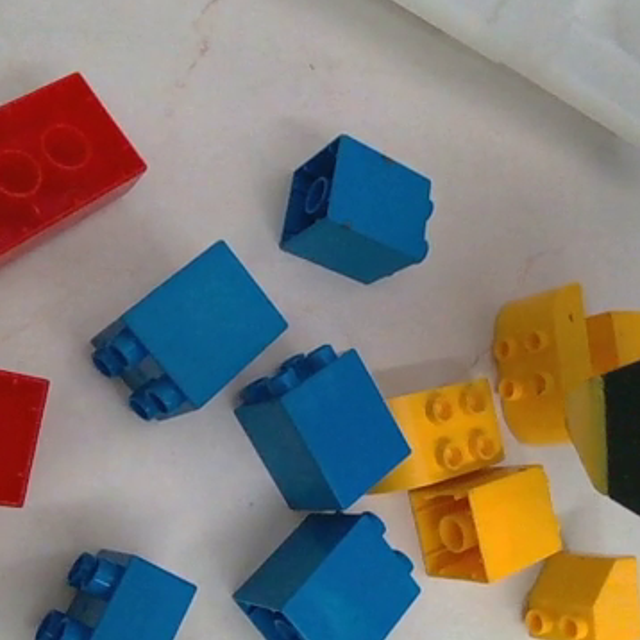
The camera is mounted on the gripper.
### Suppose the picture is spun 180°: on which side of the yellow brick at (x=585, y=603) does the blue brick at (x=192, y=335) land, right or left?
right

### Reading the image line by line, starting at the top like a page of text, which of the blue brick at (x=192, y=335) or the yellow lego at (x=487, y=524) comes earlier?
the blue brick

### Suppose the camera faces due south. Is the blue brick at (x=192, y=335) on the west or east side of the yellow lego at (x=487, y=524)?
east

### If the arm on the image's right takes whichever of the two is further right, which does it take, the yellow lego at (x=487, y=524) or the yellow brick at (x=585, y=603)?
the yellow brick

